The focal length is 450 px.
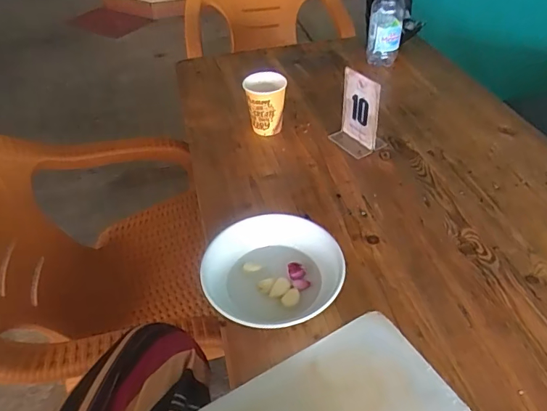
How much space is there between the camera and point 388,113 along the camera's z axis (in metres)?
0.826

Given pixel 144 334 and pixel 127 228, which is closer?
pixel 144 334

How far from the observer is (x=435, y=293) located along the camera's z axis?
1.750 feet

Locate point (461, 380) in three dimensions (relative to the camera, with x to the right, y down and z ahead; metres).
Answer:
(0.191, 0.178, 0.455)

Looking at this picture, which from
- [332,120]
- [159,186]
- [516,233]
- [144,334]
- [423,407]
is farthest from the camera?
[159,186]

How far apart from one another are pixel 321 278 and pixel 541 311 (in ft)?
0.812

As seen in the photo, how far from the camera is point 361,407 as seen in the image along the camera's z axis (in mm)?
428

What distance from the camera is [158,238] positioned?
1.089 metres

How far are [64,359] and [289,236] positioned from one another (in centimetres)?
37.8

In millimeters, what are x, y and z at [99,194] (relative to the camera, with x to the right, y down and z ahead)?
(-694, -42, 1780)

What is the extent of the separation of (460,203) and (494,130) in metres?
0.203

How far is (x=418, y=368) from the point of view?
1.468 feet

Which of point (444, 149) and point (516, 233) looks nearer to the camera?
point (516, 233)

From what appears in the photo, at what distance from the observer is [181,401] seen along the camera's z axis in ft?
1.483

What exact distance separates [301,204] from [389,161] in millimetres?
170

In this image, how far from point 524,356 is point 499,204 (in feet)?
0.782

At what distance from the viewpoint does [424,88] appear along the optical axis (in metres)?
0.885

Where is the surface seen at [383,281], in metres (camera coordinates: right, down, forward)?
(0.136, 0.094, 0.553)

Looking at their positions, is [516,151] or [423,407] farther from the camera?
[516,151]

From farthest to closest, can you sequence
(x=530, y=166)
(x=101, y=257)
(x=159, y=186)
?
(x=159, y=186)
(x=101, y=257)
(x=530, y=166)

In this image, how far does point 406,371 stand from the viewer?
0.445 meters

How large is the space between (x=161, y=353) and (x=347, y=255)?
25.7 centimetres

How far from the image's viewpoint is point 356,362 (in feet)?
1.494
